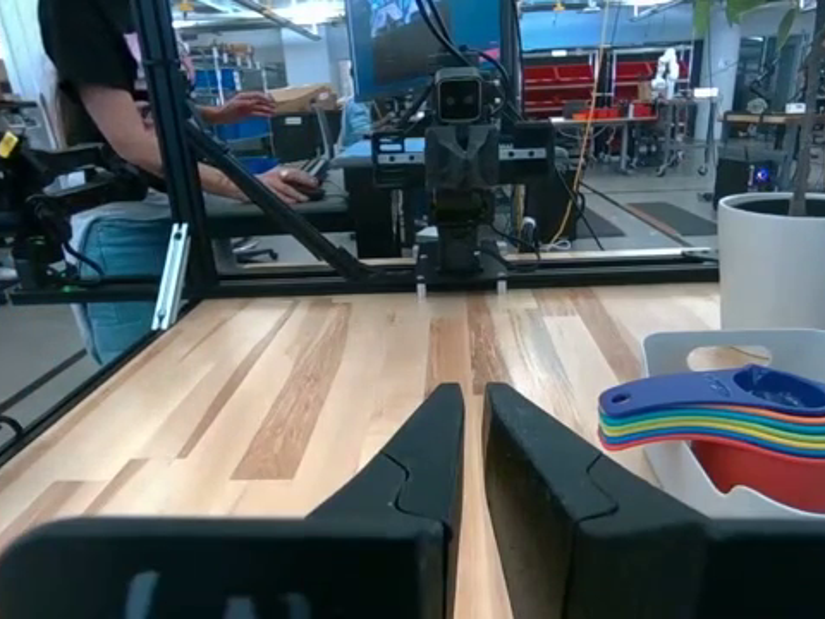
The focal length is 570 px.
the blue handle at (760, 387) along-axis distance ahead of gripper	20.0 centimetres
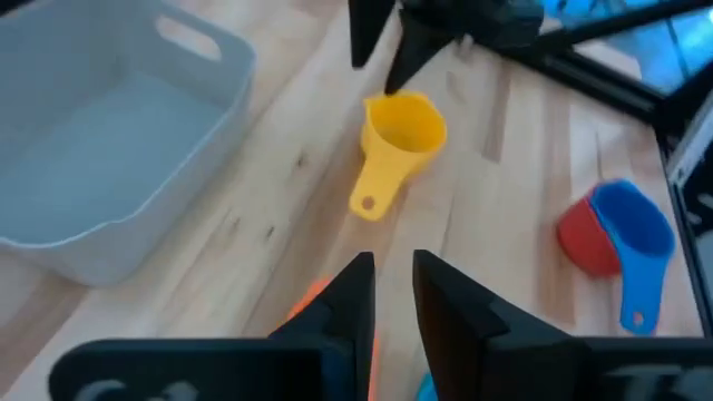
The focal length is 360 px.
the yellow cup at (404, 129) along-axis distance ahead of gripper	26.9 centimetres
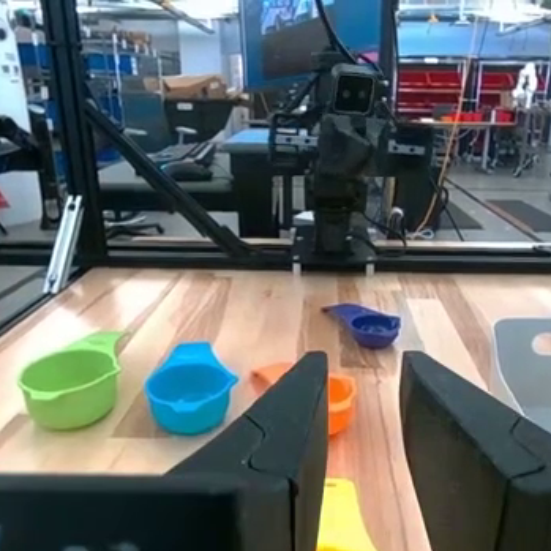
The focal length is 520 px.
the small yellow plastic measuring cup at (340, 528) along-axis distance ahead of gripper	10.0 centimetres
